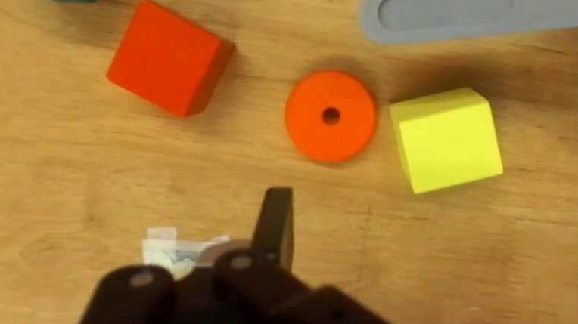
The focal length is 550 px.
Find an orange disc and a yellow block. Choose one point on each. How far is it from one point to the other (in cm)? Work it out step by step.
Orange disc: pixel (309, 122), depth ≈ 22.0 cm
Yellow block: pixel (450, 145), depth ≈ 20.3 cm
Difference across the image ≈ 5.3 cm
Depth difference = 22.0 − 20.3 = 1.7 cm
Total distance = √(difference across the image² + depth difference²) = √(5.3² + 1.7²) = 5.6 cm
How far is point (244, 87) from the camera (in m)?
0.229
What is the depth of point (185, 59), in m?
0.198
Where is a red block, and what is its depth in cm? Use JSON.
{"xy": [163, 58], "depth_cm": 19.8}
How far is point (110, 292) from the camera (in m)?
0.103
